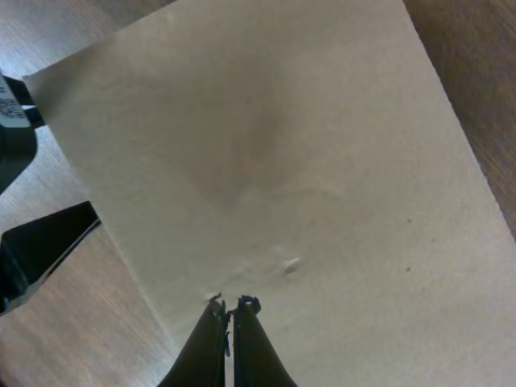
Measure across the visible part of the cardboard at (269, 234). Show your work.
Real span ~ 13.6 cm
Opposite edges: (145, 293), (465, 141)
Span in pixels = sqrt((465 - 145)**2 + (293 - 141)**2) = 354 px
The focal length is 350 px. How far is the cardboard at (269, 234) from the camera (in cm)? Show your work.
Distance from the camera = focal length * real span / span in pixels = 350 * 13.6 / 354 = 13.4 cm
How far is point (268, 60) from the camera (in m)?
0.13
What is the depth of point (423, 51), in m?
0.13
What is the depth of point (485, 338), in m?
0.14
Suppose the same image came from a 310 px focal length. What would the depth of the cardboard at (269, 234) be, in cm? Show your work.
Distance from the camera = focal length * real span / span in pixels = 310 * 13.6 / 354 = 11.9 cm
